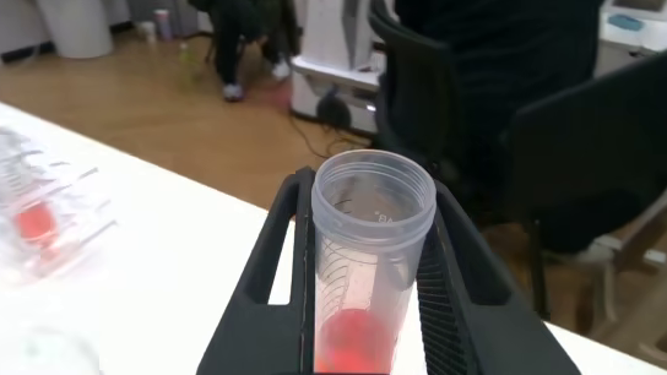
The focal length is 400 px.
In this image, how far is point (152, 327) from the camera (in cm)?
30.3

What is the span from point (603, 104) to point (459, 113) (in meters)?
0.222

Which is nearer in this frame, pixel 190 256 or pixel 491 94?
pixel 190 256

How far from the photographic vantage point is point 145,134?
6.317 feet

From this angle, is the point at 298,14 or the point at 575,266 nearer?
the point at 575,266

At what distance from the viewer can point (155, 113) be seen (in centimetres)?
210.4

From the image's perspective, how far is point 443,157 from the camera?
0.781 meters

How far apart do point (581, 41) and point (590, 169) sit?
0.288 metres

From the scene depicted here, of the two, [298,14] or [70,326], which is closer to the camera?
[70,326]

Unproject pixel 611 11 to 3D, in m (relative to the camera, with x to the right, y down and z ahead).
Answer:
(0.920, -0.582, 1.330)

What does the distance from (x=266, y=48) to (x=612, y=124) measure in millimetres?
2055

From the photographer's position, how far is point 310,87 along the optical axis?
79.18 inches

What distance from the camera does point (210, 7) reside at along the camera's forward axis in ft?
6.711

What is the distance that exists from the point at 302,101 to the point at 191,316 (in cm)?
185.0

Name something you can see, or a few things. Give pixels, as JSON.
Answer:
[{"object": "tube", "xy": [364, 254]}]

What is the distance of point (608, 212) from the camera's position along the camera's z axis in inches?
40.45

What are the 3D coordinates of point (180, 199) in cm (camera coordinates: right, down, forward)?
(-16.5, 1.3, 42.9)

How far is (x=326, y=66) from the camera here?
1.950 m
